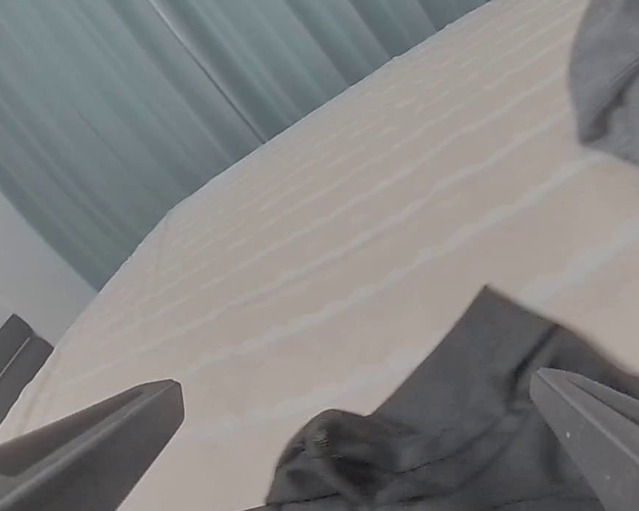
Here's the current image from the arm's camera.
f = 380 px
Please report the distance between the lens and the spot at pixel (x=204, y=9). Give it in centimetres.
119.3 cm.
Please report the distance between the lens and the spot at pixel (x=80, y=44). Give it in centimetres.
132.0 cm.
Please report the distance between the lens and the spot at pixel (x=109, y=247). Give it in centimetres.
205.8 cm.
Please report the distance between the lens and the spot at pixel (x=609, y=423). Give it in centimetres.
6.4 cm.
